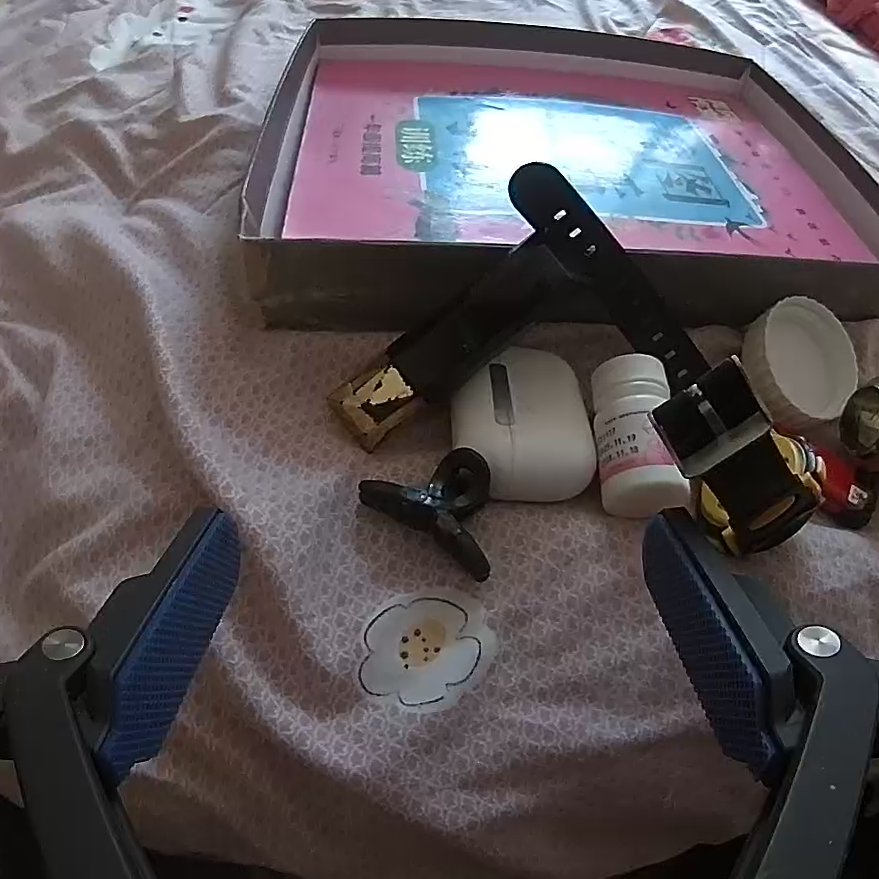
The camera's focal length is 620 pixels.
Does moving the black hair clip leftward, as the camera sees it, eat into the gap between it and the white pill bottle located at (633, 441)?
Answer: No
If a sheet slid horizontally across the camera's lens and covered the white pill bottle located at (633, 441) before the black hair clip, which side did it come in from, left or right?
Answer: Right
